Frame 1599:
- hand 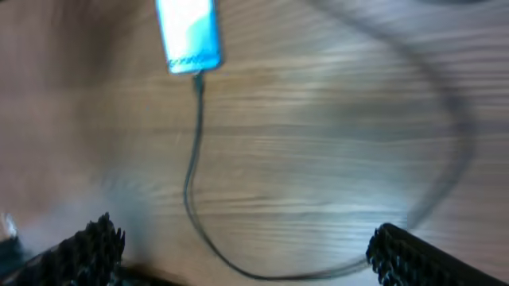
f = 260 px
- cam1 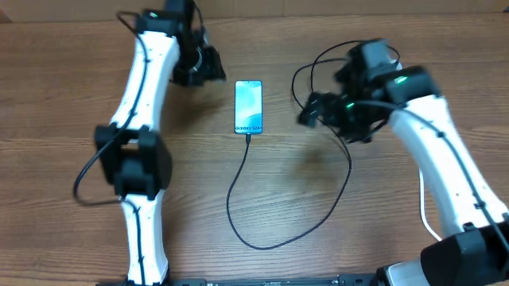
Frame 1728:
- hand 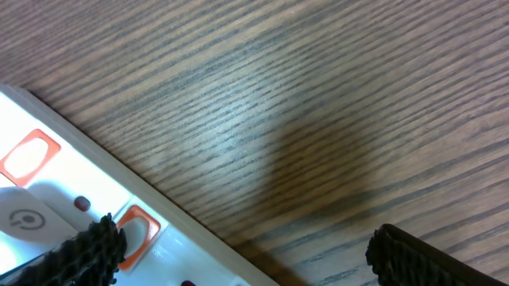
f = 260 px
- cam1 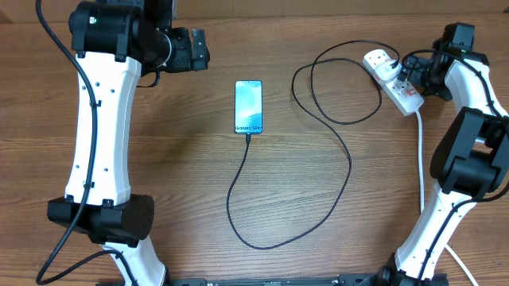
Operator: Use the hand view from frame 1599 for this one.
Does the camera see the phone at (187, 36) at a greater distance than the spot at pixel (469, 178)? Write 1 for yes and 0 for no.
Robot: 1
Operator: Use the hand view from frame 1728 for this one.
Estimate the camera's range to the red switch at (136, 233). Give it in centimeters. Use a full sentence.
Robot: By my estimate, the red switch at (136, 233) is 10.4 cm from the camera.
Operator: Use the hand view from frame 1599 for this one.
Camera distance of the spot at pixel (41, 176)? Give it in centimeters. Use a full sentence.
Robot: The spot at pixel (41, 176) has a depth from the camera of 57.5 cm.
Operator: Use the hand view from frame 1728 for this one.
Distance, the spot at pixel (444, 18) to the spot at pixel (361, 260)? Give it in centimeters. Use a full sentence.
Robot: A string stretched from the spot at pixel (444, 18) to the spot at pixel (361, 260) would measure 11.7 cm.
